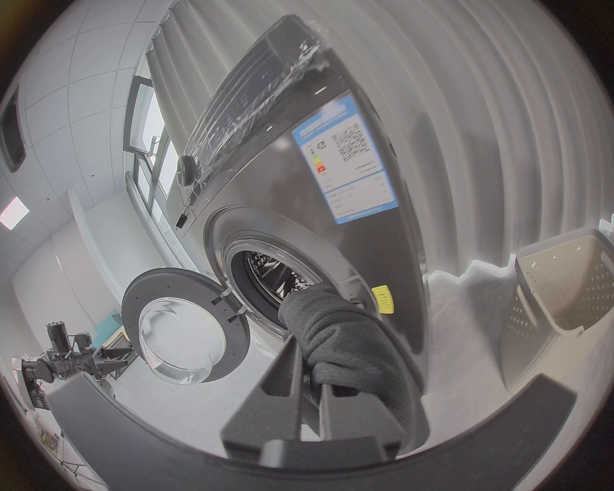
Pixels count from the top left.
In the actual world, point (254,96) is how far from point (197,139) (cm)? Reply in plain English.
It's about 14.8 cm.

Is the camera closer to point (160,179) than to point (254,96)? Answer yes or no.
no

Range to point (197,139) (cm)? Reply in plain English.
I'd estimate 21.1 cm.

